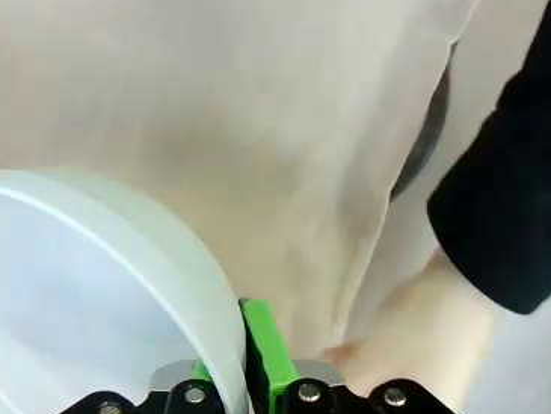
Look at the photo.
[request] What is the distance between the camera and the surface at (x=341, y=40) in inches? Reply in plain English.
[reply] About 14.1 in from the camera.
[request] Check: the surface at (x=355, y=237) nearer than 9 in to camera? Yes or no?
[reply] no
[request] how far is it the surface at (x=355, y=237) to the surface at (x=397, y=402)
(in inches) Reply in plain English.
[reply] I get 11.2 in.
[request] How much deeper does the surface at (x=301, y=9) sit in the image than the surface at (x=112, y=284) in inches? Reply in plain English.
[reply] About 8.0 in further away.
